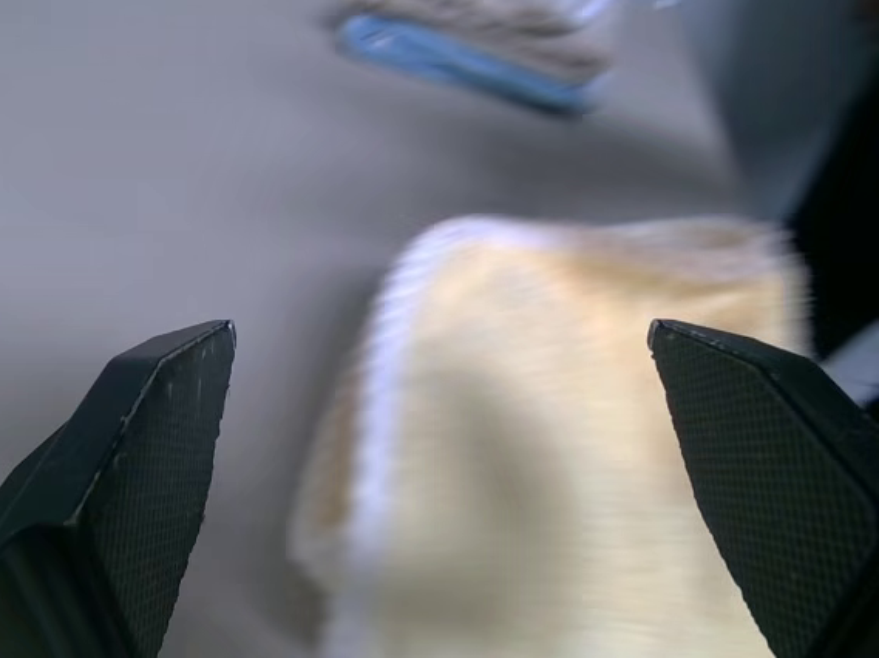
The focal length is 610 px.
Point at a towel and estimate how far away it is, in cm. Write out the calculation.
Position in the image: (413, 48)
Opposite edges: (342, 28), (595, 103)
Apparent size = sqrt((595 - 342)**2 + (103 - 28)**2) = 264 px
True size ~ 16.6 cm
Distance = focal length * true size / apparent size = 610 * 16.6 / 264 = 38.4 cm
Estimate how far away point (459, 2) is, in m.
0.351
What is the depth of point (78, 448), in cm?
6.3
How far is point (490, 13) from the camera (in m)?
0.351
